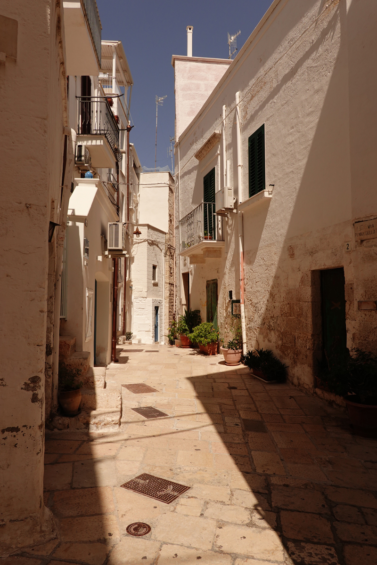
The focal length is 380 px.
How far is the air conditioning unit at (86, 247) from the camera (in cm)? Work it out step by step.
Edges: (86, 238), (86, 258)
Physical size ~ 32.8 cm
Size in pixels = 258 - 238 = 20 px
Depth = focal length * physical size / size in pixels = 380 * 32.8 / 20 = 623.2 cm
